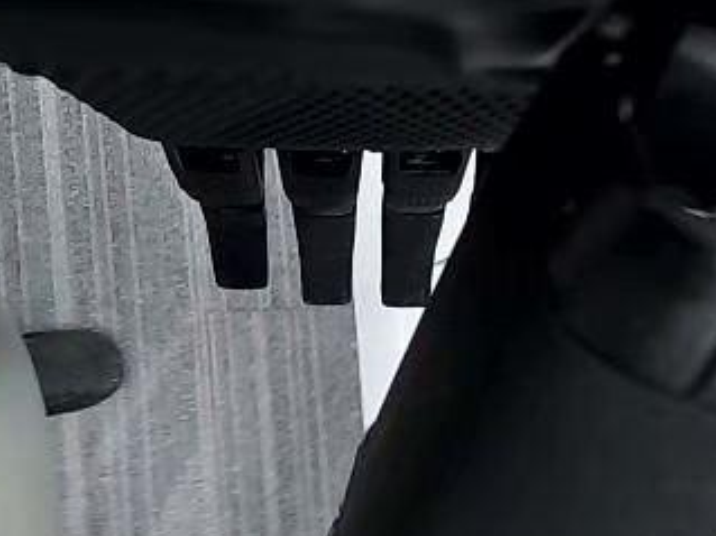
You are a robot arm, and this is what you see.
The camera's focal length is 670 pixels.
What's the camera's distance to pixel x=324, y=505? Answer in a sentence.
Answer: Pixel x=324, y=505 is at a depth of 61.5 centimetres.
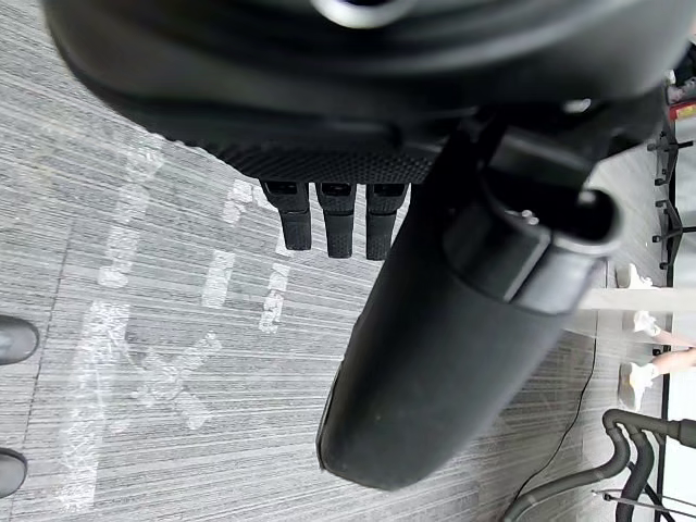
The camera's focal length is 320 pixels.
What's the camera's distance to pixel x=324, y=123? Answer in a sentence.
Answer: Pixel x=324, y=123 is at a depth of 4.8 centimetres.
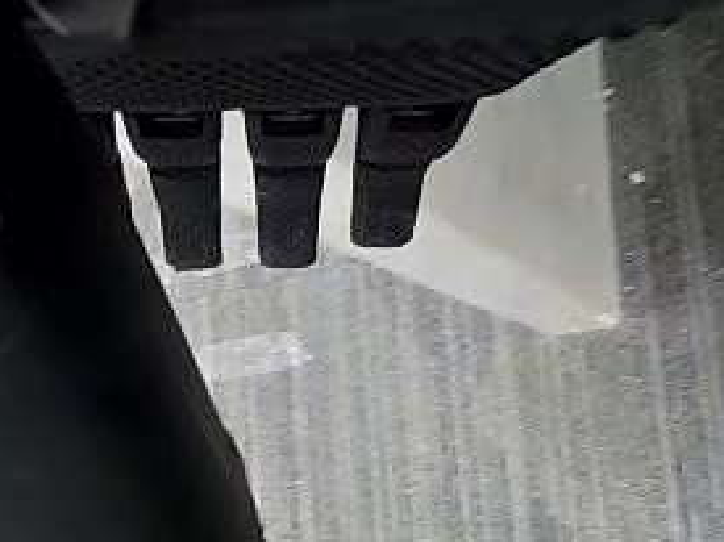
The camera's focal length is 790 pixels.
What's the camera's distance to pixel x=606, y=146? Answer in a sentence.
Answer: Pixel x=606, y=146 is at a depth of 66.6 centimetres.
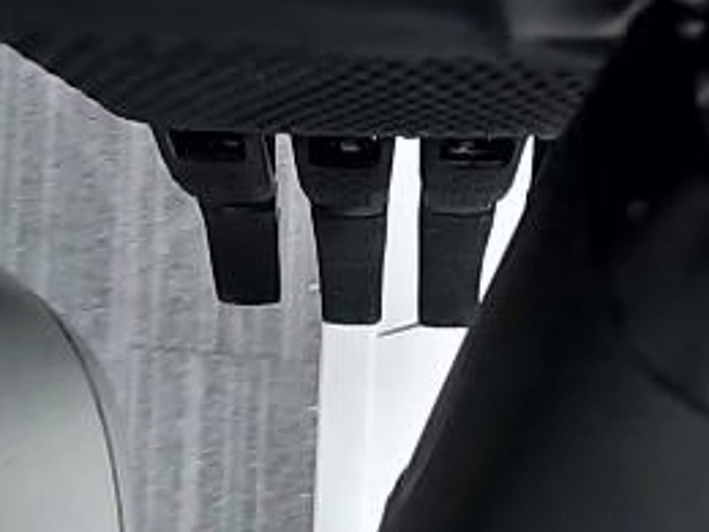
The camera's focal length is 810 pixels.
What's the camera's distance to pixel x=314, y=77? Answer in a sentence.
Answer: Pixel x=314, y=77 is at a depth of 7.7 centimetres.
